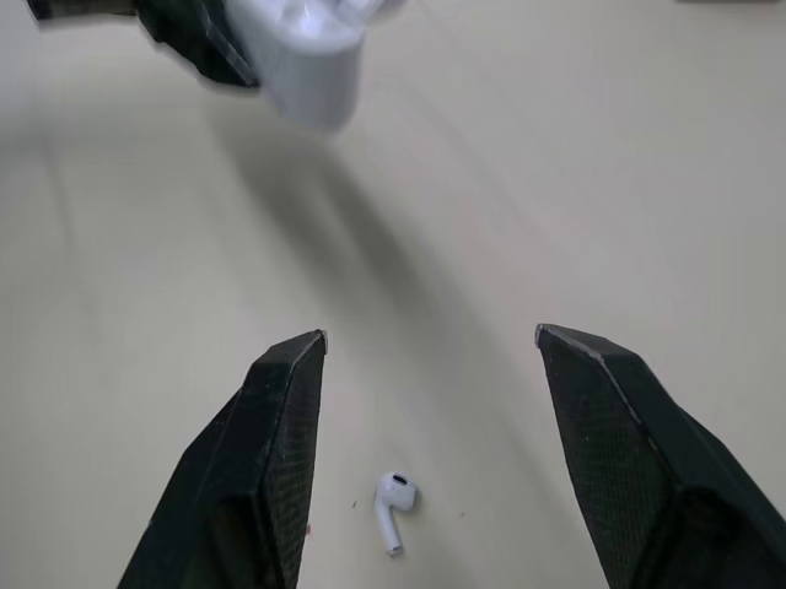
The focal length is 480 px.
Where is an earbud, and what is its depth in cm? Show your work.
Location: (393, 497)
Edges: (383, 537), (402, 474)
Size in pixels = √((402 − 383)² + (537 − 474)²) = 66 px
Actual size ≈ 2.4 cm
Depth = focal length × actual size / size in pixels = 480 × 2.4 / 66 = 17.5 cm
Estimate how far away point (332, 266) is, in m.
0.260
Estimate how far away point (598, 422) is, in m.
0.076
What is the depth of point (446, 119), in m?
0.318
